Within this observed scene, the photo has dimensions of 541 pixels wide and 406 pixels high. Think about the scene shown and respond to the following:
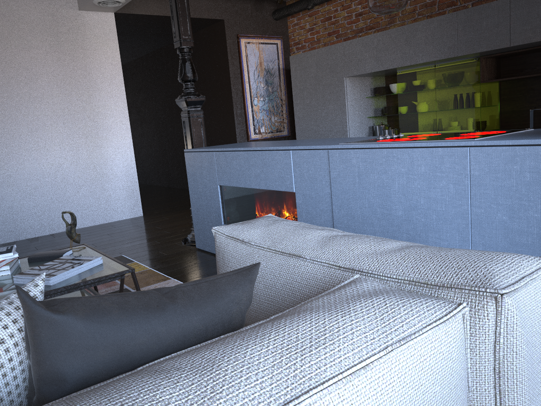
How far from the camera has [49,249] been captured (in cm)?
446

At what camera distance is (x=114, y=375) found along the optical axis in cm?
74

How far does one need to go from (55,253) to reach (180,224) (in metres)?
2.67

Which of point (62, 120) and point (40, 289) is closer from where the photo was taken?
point (40, 289)

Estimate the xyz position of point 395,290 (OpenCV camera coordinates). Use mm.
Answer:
(240, 162, 900)

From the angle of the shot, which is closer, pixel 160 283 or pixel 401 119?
pixel 160 283

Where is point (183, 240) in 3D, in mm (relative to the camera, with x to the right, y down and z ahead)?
(-798, 312, 4278)

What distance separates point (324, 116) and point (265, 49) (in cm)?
168

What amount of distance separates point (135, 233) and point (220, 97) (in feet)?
9.02

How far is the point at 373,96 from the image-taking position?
5483 mm

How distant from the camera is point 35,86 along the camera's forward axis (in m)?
5.02

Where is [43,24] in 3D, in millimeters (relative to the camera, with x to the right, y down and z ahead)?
(-2429, -1942, 5016)

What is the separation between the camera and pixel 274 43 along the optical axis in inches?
268

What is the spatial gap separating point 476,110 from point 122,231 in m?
3.80

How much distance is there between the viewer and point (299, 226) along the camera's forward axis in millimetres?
1467

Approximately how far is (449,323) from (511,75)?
4520 millimetres

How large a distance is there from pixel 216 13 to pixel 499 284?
6133 mm

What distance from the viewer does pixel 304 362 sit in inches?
26.0

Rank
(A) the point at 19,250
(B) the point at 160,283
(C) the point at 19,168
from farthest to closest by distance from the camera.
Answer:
(C) the point at 19,168, (A) the point at 19,250, (B) the point at 160,283

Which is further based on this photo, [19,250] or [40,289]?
[19,250]

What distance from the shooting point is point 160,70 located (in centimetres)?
812

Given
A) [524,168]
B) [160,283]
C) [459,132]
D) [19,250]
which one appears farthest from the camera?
[19,250]

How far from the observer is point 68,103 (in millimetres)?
5233
